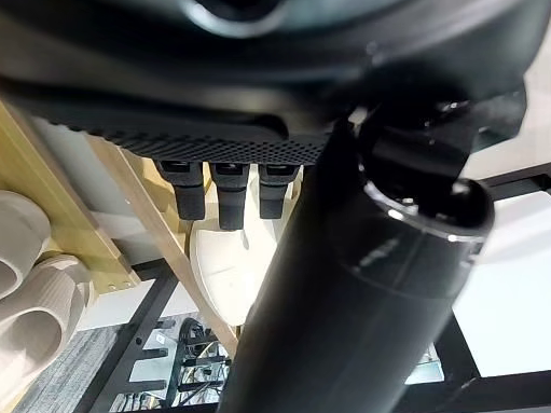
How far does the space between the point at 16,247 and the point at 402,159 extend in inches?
17.75

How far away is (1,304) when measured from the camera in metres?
0.36

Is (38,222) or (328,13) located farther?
(38,222)

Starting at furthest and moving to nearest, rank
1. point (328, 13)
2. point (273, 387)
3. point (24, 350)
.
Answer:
point (24, 350) → point (273, 387) → point (328, 13)

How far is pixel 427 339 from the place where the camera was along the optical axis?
2.36 inches

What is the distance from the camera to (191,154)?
0.08 m

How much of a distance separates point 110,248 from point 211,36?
526 mm

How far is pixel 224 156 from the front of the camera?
8.4 cm

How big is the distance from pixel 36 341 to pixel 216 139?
0.45 m

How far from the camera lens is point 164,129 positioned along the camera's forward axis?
0.06 meters

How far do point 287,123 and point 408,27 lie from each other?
24 millimetres

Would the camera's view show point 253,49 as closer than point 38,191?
Yes

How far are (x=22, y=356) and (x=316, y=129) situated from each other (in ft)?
1.53

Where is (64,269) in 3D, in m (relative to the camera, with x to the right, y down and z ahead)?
(-0.275, 0.082, 0.420)

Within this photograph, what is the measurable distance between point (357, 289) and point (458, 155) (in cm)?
2.9

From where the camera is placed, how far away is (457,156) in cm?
5.8

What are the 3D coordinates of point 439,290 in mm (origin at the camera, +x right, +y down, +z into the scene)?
(27, 14, 54)

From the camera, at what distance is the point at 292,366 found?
0.211 feet

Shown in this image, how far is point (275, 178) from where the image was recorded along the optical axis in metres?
0.14

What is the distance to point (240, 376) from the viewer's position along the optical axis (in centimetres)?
7.5

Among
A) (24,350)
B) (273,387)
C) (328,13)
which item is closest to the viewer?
(328,13)

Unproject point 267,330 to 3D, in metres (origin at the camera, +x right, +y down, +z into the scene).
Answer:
(-0.002, 0.026, 0.068)

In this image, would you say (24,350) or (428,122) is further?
(24,350)
